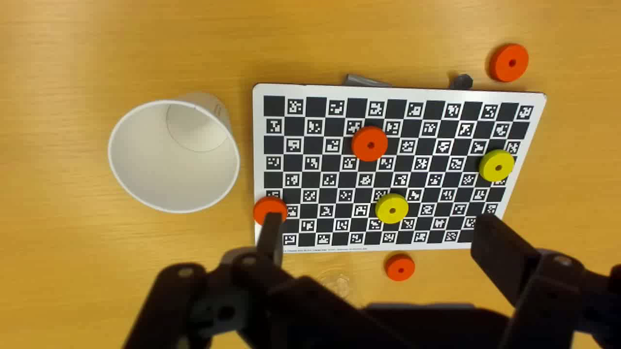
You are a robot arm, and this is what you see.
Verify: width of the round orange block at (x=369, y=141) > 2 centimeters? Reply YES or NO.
YES
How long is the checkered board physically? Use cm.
Roughly 29.8 centimeters
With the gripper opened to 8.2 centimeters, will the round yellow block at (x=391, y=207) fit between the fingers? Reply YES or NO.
YES
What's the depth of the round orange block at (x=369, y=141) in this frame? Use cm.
Roughly 35.5 centimeters
